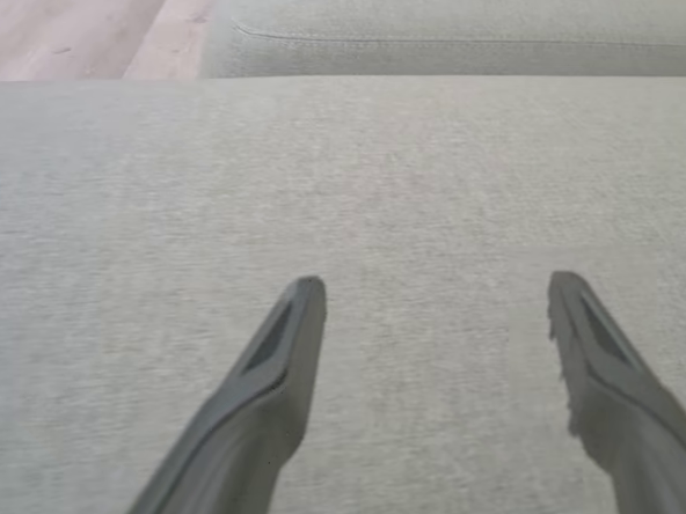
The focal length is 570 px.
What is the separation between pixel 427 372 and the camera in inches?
6.60

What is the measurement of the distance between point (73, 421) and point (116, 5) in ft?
5.106

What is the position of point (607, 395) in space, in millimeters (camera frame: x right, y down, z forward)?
(37, 20, 76)

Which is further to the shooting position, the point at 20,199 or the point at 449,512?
the point at 20,199

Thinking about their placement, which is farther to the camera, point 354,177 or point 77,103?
point 77,103

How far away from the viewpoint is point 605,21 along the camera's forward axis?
500mm

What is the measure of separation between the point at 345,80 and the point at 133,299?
0.691ft

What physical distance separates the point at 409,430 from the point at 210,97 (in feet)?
0.772

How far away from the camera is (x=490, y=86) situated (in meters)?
0.334

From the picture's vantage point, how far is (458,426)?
0.154 m

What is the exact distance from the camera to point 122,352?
0.595ft

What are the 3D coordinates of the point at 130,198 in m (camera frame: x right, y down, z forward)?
(-0.084, -0.024, 0.241)

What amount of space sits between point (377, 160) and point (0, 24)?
4.783ft

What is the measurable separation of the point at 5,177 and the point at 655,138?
299 mm

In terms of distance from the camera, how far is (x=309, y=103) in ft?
1.022

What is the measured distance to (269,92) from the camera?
0.330 meters

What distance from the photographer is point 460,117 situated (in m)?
0.292

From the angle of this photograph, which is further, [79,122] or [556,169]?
[79,122]

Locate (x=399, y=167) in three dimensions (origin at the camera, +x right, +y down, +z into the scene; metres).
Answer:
(0.025, -0.040, 0.250)

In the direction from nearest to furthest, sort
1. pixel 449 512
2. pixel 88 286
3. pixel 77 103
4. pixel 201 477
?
pixel 201 477 → pixel 449 512 → pixel 88 286 → pixel 77 103

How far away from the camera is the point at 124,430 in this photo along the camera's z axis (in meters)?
0.162

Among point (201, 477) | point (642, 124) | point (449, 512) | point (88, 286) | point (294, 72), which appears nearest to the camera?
point (201, 477)

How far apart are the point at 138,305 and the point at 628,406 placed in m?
0.161
